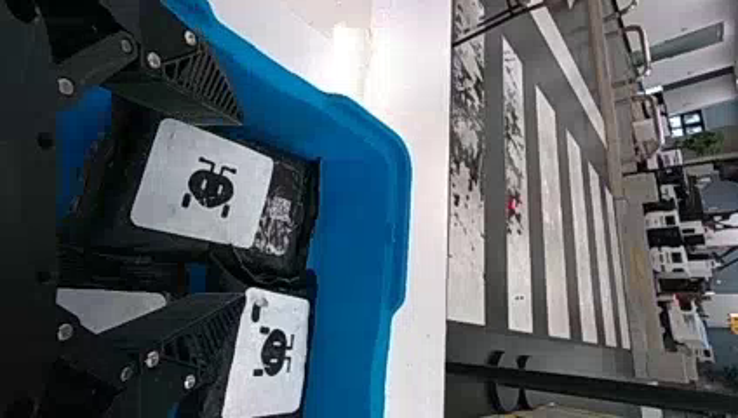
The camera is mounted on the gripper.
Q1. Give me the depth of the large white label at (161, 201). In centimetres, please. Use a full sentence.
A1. The camera is separated from the large white label at (161, 201) by 18.7cm.

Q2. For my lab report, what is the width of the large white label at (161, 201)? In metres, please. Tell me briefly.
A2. The width of the large white label at (161, 201) is 0.065m.

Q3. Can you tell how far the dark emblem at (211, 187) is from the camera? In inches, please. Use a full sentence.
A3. The dark emblem at (211, 187) has a depth from the camera of 8.1in.

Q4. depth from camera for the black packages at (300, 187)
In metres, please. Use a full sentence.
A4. The black packages at (300, 187) appears at a camera distance of 0.257m.

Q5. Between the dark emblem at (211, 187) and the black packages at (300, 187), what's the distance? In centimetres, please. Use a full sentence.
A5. Measured in 3D, the distance from the dark emblem at (211, 187) to the black packages at (300, 187) is 6.4cm.

